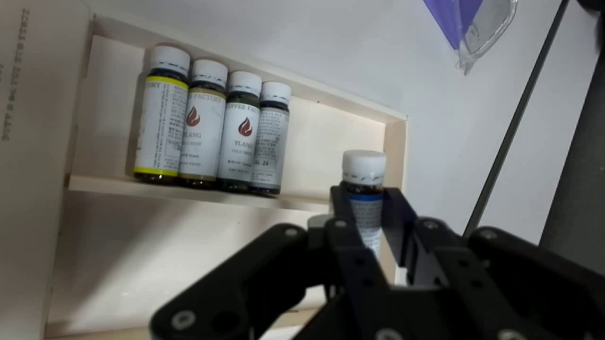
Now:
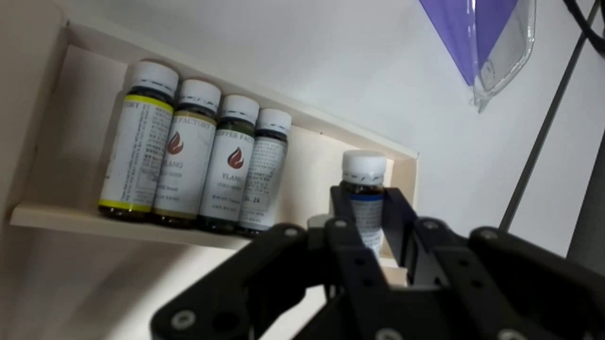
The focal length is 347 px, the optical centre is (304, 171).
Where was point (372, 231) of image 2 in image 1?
moved
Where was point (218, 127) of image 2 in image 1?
[228, 101]
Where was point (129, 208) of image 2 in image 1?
[160, 174]
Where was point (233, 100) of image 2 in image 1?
[239, 76]
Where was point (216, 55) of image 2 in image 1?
[219, 35]
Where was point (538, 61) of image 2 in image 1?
[522, 21]
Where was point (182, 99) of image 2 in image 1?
[195, 77]
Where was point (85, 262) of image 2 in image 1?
[126, 222]
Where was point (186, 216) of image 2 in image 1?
[207, 178]
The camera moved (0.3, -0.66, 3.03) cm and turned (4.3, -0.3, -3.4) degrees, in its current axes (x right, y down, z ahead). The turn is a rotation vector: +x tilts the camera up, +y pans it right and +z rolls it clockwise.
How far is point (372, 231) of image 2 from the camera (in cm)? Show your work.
Same point in image 1: it moved, so can't triangulate
Depth by eye ~ 16.6 cm
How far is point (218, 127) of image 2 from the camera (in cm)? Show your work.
Same point in image 1: (228, 101)
Lens distortion: small
Corrected for the turn = (228, 101) rotated by (-4.3, 0.3, 3.4) degrees = (234, 124)
Shift in x = 234 - 218 = 16 px
Pixels from centre = 234 - 304 = -70 px
Depth = (focal length * move right - pixels from centre * move ahead) / shift = (347 * 0.3 - (-70) * 3.03) / 16 = (104.1 - (-212.1)) / 16 = 316.2 / 16 = 19.8 cm
